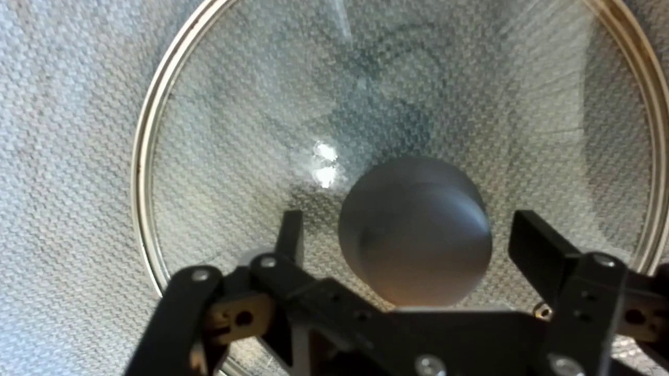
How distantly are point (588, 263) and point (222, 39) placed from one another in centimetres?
16.9

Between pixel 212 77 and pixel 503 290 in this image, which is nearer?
pixel 212 77

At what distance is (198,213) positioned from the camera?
19.6 cm

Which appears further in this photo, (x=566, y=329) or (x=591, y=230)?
(x=591, y=230)

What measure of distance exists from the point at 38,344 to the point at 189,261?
0.10 metres

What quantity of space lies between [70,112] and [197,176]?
66 millimetres

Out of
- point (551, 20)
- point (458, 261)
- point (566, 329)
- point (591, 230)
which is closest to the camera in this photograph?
point (566, 329)

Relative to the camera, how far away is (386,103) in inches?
7.17

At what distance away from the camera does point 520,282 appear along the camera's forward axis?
202 mm

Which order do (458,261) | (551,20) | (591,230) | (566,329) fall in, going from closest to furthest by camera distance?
(566,329)
(458,261)
(551,20)
(591,230)

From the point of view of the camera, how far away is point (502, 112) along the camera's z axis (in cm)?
18.4

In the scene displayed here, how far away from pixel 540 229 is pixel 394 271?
55mm

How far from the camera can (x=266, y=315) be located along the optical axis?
0.381 ft

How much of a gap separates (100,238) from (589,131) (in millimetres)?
250

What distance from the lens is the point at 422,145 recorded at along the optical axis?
0.19 m

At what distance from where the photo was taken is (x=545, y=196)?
193mm

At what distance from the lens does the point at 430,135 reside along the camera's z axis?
18.6cm

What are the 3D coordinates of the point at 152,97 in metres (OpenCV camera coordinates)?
(-0.087, -0.043, 0.181)

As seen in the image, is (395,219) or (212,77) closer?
(395,219)

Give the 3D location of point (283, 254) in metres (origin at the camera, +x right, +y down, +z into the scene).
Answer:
(-0.017, 0.021, 0.124)

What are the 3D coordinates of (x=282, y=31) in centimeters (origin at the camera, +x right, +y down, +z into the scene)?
(-2.5, -7.2, 17.5)

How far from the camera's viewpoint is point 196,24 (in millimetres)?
175

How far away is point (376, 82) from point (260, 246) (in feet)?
0.33
